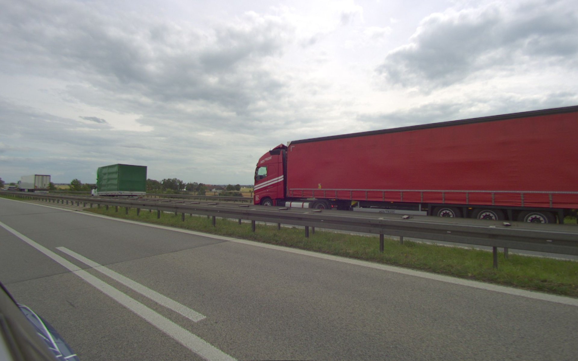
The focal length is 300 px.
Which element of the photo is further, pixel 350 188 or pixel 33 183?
pixel 33 183

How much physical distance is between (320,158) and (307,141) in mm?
1538

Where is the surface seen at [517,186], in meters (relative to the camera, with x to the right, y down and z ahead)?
(7.69, 0.24, 9.89)

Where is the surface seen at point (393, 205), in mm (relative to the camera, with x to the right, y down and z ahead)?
(4708, 1080, 13040)

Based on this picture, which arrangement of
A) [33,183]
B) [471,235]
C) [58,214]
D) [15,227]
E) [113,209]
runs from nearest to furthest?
[471,235] < [15,227] < [58,214] < [113,209] < [33,183]

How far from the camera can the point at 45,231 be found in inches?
372

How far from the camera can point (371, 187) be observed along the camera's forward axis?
1325 cm

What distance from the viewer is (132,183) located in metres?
22.1

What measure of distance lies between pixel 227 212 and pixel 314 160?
7261 millimetres

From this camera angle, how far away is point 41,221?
12.4 meters

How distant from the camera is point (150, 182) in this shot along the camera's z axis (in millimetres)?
23072

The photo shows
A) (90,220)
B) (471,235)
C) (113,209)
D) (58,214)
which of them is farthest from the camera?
(113,209)

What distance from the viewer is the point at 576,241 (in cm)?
415

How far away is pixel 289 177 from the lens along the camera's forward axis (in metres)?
16.5

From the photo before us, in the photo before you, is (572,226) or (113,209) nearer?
(572,226)

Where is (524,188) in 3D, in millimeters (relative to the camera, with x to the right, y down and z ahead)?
(7817, 288, 9777)

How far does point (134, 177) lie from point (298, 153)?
43.7 feet

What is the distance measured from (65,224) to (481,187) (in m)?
15.2

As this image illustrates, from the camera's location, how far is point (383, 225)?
19.5ft

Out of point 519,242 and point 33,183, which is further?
point 33,183

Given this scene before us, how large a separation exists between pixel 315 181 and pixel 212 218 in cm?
594

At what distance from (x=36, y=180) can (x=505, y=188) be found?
76.2m

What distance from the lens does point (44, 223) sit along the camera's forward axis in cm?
1158
